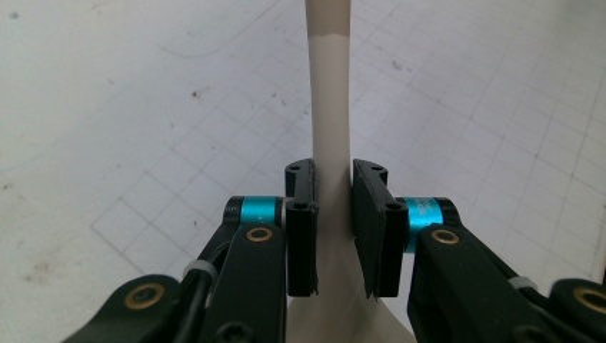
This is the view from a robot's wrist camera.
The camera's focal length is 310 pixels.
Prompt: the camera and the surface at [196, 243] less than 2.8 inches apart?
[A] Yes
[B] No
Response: [B] No

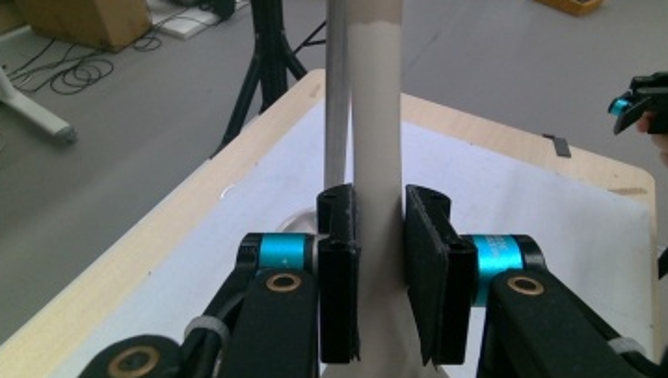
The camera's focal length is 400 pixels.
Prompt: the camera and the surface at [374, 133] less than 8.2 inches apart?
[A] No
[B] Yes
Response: [B] Yes

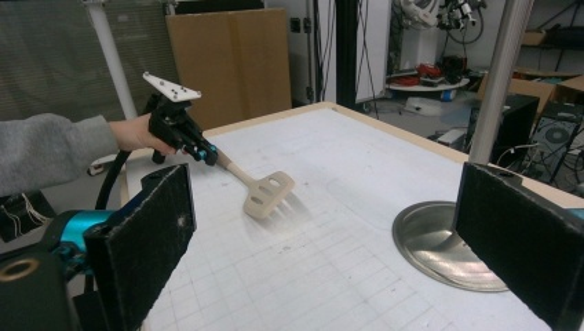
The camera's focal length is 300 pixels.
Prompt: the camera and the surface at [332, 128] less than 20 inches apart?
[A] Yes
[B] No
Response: [B] No

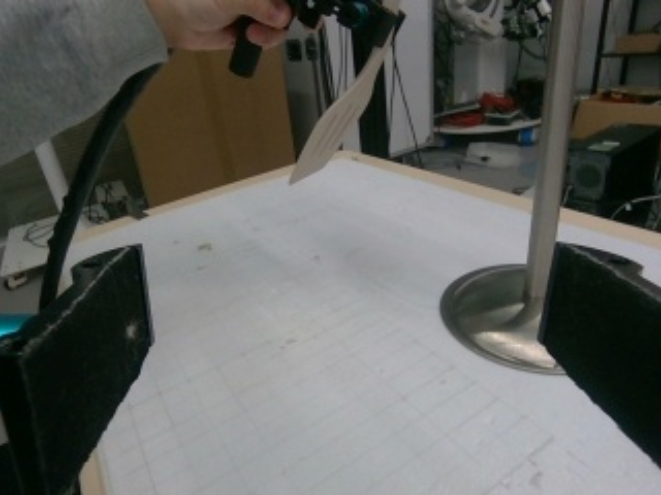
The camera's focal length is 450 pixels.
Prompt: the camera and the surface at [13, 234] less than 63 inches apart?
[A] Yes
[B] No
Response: [B] No

